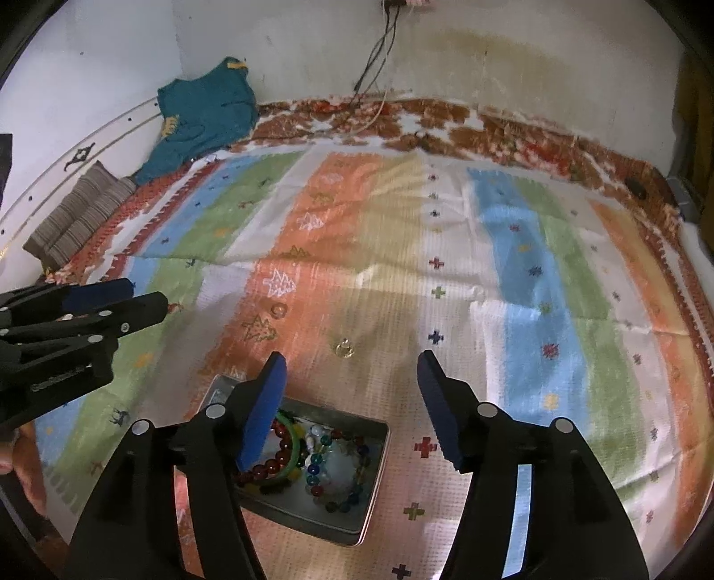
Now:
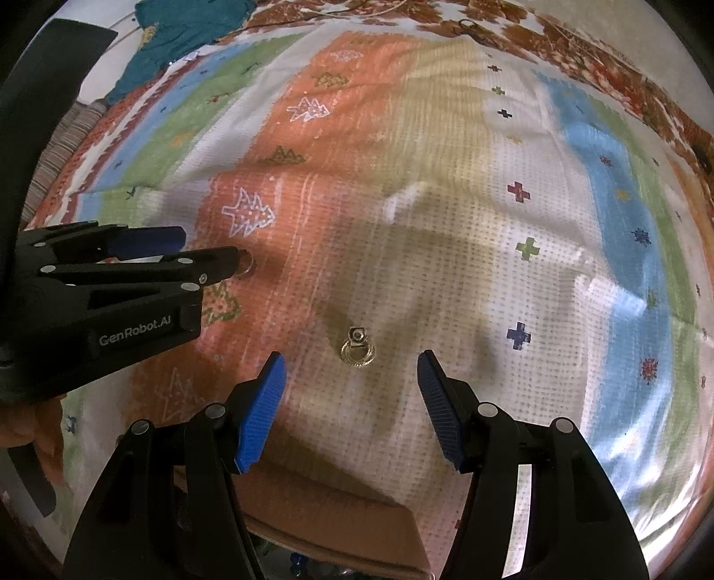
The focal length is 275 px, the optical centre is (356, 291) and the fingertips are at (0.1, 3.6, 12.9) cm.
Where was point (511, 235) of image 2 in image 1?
[427, 287]
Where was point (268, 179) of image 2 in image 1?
[292, 265]
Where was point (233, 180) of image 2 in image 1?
[269, 264]
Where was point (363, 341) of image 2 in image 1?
[348, 345]
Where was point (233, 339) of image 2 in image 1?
[273, 349]
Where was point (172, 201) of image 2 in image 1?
[227, 273]
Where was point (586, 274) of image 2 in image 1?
[478, 300]
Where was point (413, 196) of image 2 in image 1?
[372, 272]
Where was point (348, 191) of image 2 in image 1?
[337, 271]
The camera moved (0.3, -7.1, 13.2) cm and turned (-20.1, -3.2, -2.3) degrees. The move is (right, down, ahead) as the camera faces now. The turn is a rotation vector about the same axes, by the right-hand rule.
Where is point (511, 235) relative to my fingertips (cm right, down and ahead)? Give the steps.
Match in image 1: (427, 287)
Lens distortion: too large to triangulate
Depth ≈ 15.1 cm
Right of the camera ≈ 9.7 cm
Down from the camera ≈ -3.5 cm
Offset = (right, down, depth) - fingertips = (9.7, -3.5, 15.1) - (0.1, 3.6, 12.9) = (9.6, -7.1, 2.2) cm
Would the fingertips close on that exact spot? no
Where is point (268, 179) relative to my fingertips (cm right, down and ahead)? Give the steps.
Match in image 1: (292, 265)
Lens distortion: too large to triangulate
Depth ≈ 17.5 cm
Right of the camera ≈ -6.2 cm
Down from the camera ≈ -7.9 cm
Offset = (right, down, depth) - fingertips = (-6.2, -7.9, 17.5) - (0.1, 3.6, 12.9) = (-6.3, -11.5, 4.6) cm
Would the fingertips close on that exact spot? no
